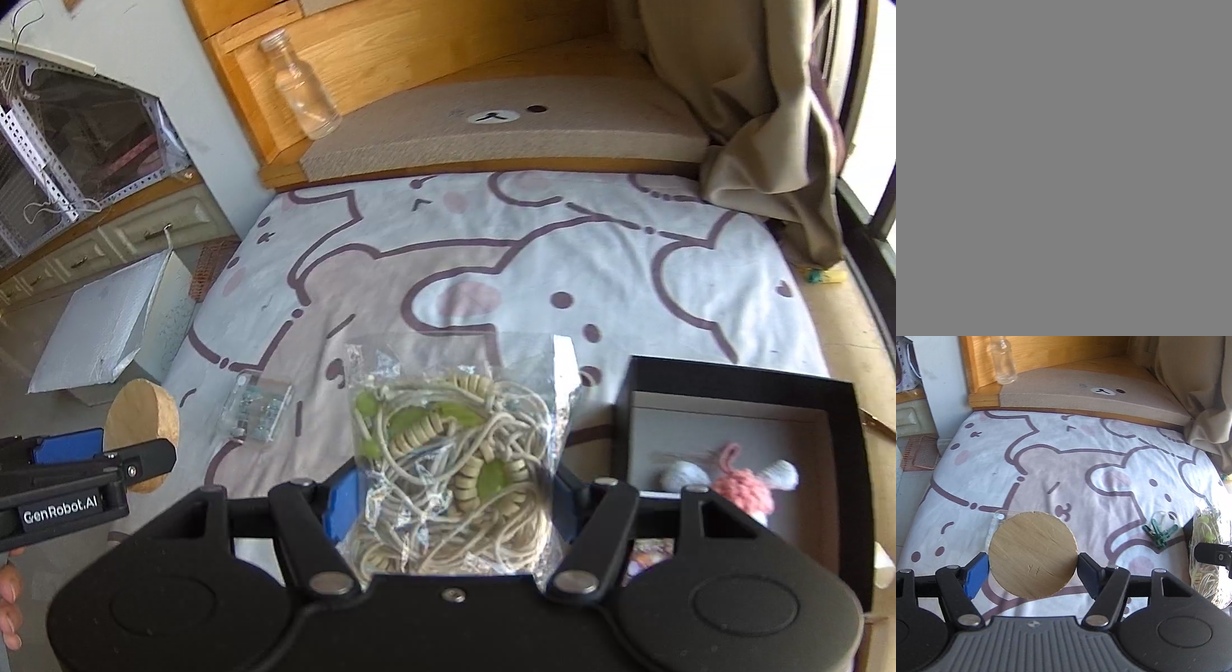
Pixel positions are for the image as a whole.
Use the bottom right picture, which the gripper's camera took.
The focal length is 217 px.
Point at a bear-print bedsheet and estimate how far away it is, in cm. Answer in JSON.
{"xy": [1092, 457], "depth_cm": 43.1}
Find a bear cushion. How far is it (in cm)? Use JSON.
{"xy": [1092, 390], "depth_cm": 49.9}
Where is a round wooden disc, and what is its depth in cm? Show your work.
Location: (1032, 555)
Edge pixels: (1030, 511), (1033, 600)
Size in the image = √((1033 − 1030)² + (600 − 511)²) = 89 px
Real size ≈ 6.4 cm
Distance from the camera = focal length × real size / size in the image = 217 × 6.4 / 89 = 15.6 cm
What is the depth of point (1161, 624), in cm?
5.3
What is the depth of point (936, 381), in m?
0.469
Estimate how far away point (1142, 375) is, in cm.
62.0
